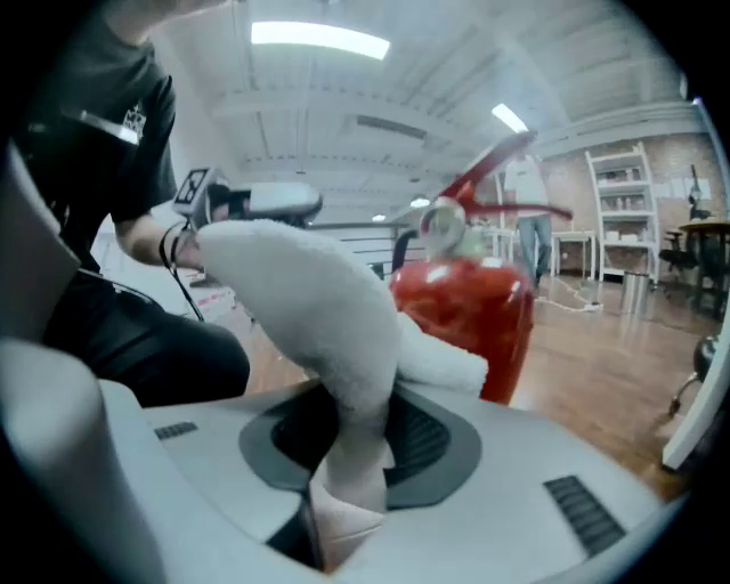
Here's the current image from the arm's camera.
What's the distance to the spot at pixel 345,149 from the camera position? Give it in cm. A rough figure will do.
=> 329 centimeters
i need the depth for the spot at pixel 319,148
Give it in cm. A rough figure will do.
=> 313 centimeters
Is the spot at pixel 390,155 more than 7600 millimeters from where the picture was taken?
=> nope
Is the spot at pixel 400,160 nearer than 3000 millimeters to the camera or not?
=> nope
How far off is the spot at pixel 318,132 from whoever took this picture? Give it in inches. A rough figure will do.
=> 103 inches
